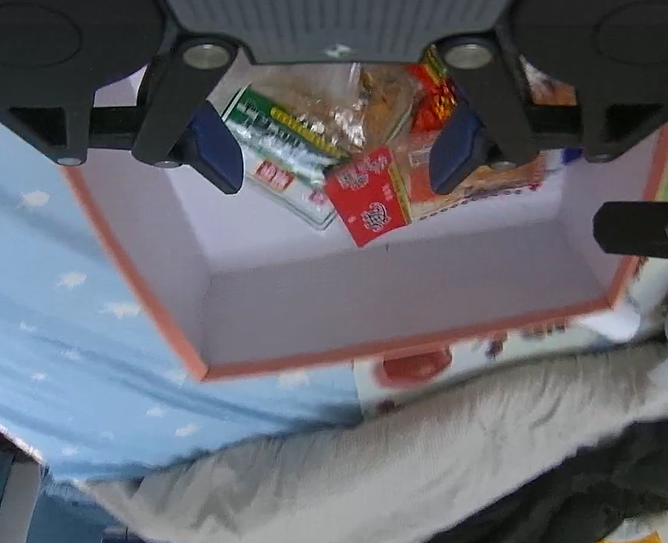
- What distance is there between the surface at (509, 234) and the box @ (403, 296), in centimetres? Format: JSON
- {"value_cm": 12}
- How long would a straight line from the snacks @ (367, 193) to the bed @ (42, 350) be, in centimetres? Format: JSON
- {"value_cm": 42}
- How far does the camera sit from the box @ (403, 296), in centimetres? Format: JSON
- {"value_cm": 35}
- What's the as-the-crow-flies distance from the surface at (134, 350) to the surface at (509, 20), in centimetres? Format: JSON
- {"value_cm": 49}
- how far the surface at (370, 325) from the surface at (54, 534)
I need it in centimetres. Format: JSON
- {"value_cm": 155}
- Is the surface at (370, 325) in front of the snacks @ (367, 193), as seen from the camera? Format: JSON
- {"value": false}
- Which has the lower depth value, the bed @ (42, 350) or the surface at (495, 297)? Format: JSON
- {"value": "surface at (495, 297)"}
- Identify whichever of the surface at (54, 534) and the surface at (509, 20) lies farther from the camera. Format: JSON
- {"value": "surface at (54, 534)"}
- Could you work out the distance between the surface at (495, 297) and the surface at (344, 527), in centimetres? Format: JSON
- {"value_cm": 51}
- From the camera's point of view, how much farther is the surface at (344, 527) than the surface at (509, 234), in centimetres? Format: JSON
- {"value_cm": 26}
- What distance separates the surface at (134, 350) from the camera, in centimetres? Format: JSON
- {"value_cm": 46}
